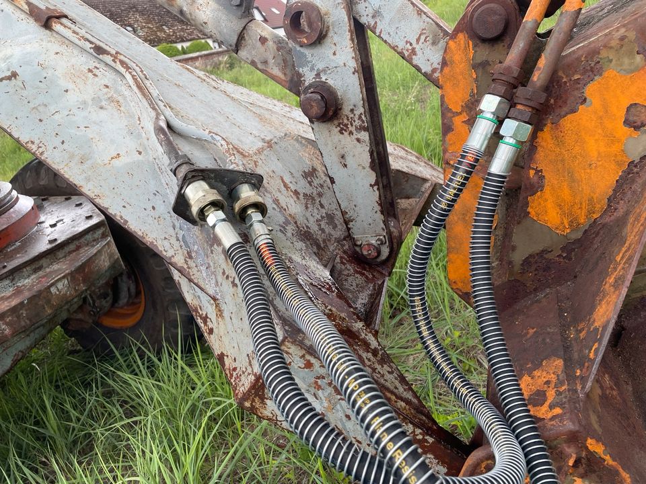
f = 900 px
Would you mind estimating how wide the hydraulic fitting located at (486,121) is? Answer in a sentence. To fit around the hydraulic fitting located at (486,121), the fingers should spread 3 centimeters.
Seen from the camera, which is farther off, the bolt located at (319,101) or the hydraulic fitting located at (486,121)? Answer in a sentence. Between the hydraulic fitting located at (486,121) and the bolt located at (319,101), the one that lies farther from the camera is the bolt.
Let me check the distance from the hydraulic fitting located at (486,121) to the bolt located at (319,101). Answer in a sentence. The bolt located at (319,101) lies at a distance from the hydraulic fitting located at (486,121) of about 40 centimeters.
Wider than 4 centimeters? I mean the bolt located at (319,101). yep
